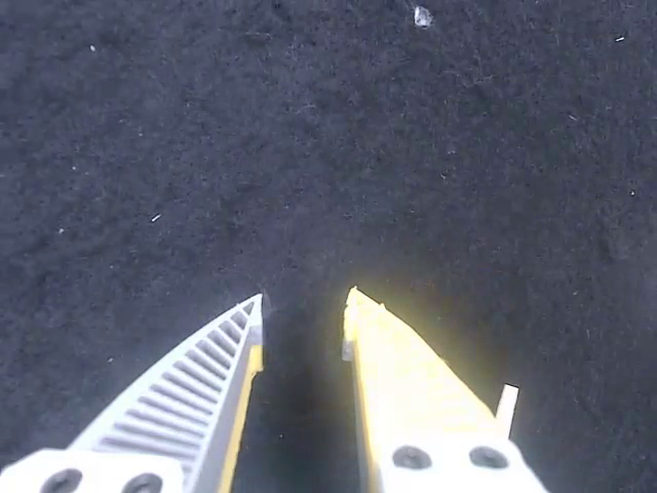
1. What's the distance between the surface at (22, 267) and the surface at (494, 456)? Use centimeters. Digits only.
13.4
2. I'm checking: the surface at (305, 180) further than 40 cm from the camera? Write 1 for yes and 0 for no.
0
3. Tell me by how much the surface at (55, 236) is farther from the camera than the surface at (494, 456). Use centimeters. Digits only.
6.4
